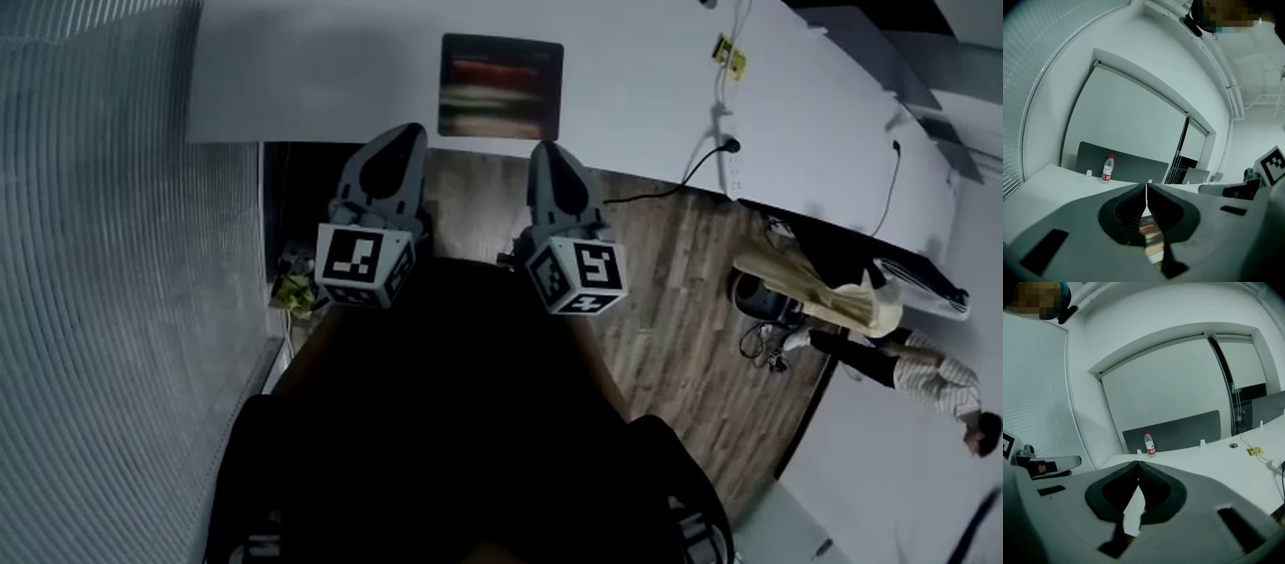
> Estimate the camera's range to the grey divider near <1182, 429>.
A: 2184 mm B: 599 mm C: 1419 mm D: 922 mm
B: 599 mm
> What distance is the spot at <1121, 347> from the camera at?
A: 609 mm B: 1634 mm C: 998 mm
A: 609 mm
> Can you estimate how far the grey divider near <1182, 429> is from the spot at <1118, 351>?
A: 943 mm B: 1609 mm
A: 943 mm
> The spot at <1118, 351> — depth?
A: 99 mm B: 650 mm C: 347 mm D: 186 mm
B: 650 mm
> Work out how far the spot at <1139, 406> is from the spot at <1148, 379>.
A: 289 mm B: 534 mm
A: 289 mm
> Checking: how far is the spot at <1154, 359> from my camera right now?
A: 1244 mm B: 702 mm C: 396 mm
B: 702 mm
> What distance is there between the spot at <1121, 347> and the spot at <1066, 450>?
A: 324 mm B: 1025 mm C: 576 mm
B: 1025 mm
